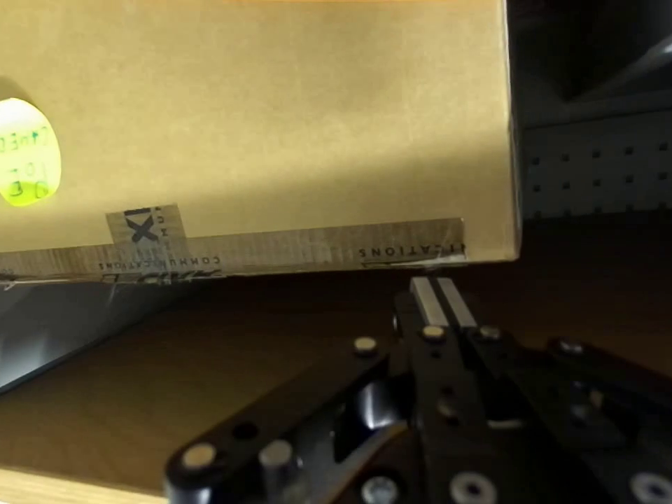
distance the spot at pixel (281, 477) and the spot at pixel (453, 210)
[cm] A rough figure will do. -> 14 cm.
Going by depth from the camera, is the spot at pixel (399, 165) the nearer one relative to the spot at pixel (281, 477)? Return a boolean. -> False
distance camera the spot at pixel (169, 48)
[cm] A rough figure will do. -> 22 cm.
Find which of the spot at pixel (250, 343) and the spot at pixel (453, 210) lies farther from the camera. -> The spot at pixel (250, 343).
